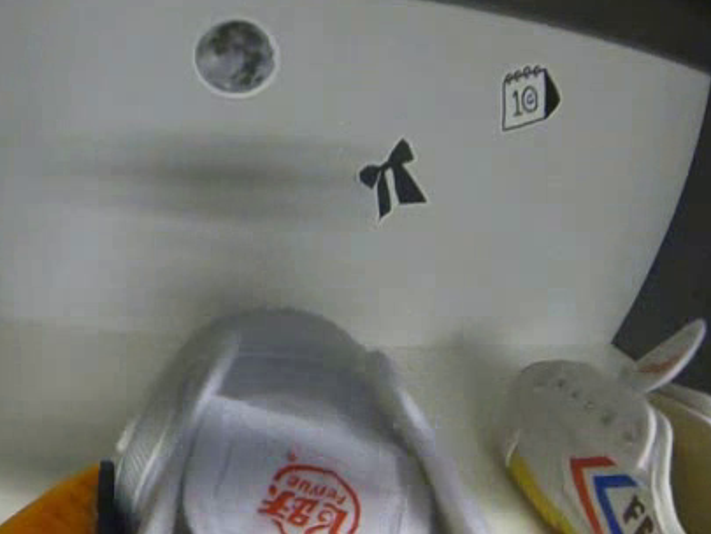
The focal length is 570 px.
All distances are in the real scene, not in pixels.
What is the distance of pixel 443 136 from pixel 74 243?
0.210 metres

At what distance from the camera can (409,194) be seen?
30.1cm

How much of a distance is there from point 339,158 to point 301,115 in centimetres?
3.3

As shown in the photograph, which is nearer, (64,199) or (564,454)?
(564,454)

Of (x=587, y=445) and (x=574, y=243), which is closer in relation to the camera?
(x=587, y=445)

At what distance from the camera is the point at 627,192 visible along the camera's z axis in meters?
0.332

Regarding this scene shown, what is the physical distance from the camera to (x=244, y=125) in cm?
26.0

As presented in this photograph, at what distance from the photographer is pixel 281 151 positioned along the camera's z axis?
0.894 feet

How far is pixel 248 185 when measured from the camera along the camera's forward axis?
0.917ft

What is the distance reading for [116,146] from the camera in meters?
0.252

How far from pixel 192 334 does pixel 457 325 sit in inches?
6.69

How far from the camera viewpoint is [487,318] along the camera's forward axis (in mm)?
367

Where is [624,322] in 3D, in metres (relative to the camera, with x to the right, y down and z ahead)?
(0.216, 0.050, 0.403)

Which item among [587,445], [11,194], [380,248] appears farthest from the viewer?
[380,248]

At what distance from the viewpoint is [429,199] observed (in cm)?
30.5

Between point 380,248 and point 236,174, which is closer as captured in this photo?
point 236,174

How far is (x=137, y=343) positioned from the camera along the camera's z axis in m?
0.312

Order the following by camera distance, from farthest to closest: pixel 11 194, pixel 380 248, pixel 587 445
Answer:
pixel 380 248 > pixel 11 194 > pixel 587 445

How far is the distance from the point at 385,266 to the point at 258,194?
0.294ft

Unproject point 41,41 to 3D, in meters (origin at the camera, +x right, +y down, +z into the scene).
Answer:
(-0.140, -0.122, 0.212)

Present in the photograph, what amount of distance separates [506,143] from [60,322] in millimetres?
287

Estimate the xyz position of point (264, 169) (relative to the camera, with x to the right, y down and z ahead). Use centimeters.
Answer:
(-4.5, -5.6, 27.6)

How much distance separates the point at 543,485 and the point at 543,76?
220 millimetres
